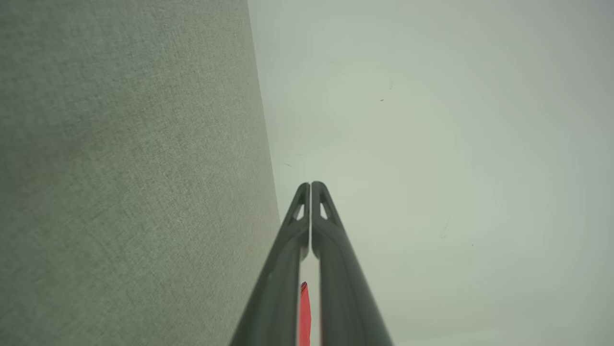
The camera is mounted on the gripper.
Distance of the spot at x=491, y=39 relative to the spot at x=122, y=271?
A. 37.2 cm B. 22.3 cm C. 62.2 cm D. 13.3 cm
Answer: C.
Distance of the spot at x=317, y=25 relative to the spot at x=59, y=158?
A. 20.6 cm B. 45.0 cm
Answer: B.
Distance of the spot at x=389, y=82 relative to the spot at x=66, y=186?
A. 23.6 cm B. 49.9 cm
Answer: B.
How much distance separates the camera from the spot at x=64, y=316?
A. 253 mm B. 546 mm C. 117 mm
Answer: C.
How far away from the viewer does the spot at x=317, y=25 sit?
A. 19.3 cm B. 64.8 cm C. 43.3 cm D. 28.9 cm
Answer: C.
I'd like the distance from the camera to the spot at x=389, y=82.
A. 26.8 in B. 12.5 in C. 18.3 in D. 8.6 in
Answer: C.
